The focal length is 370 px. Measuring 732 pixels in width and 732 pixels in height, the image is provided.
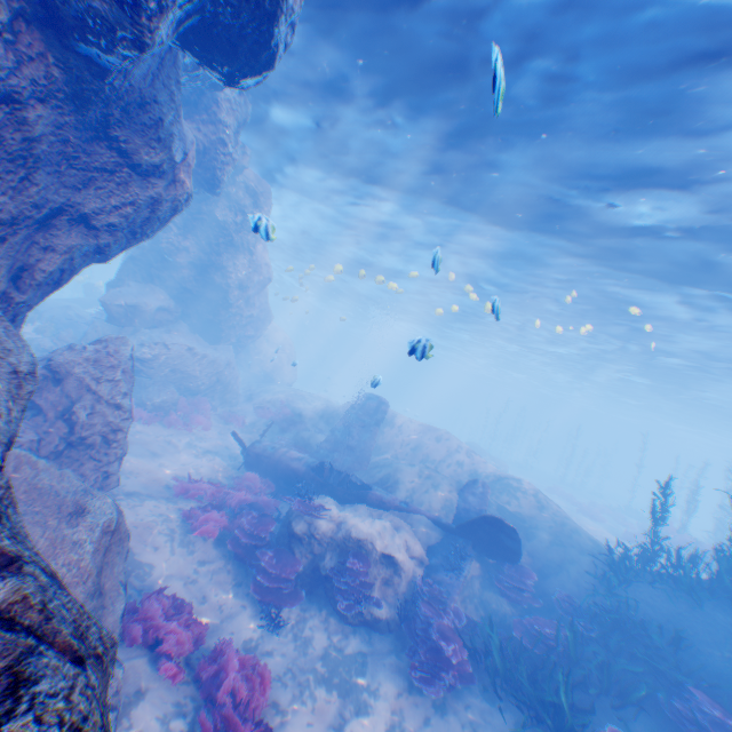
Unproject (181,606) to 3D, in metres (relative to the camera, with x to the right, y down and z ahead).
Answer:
(-3.77, 4.91, 7.46)

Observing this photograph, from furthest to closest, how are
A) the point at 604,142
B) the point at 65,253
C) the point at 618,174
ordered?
the point at 618,174
the point at 604,142
the point at 65,253

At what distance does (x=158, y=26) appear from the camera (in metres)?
4.79

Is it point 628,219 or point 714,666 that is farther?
point 628,219

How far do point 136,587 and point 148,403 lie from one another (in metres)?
9.91

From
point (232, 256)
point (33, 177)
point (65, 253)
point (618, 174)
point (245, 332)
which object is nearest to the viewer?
point (33, 177)

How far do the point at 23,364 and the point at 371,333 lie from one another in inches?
2638

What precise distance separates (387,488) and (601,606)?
274 inches

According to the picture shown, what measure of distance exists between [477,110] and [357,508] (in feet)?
39.5

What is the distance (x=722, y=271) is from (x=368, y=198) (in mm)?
14401

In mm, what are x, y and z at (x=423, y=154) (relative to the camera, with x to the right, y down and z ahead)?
(2038, -7446, 12914)

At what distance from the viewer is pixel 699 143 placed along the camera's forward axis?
8930 millimetres

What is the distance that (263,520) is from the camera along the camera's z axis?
10.4 meters

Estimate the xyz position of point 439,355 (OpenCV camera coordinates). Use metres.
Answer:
(13.66, -2.01, 67.75)

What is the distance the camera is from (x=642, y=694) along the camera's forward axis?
7809mm

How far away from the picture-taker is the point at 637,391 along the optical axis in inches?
1567

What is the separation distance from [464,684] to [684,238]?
15072 mm

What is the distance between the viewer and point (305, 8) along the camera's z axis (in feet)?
29.5

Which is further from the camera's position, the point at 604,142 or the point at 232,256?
the point at 232,256

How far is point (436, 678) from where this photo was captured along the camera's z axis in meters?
7.86

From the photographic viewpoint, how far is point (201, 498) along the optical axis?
12031 millimetres

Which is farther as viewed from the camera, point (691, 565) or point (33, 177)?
point (691, 565)

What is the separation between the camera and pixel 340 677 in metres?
8.02
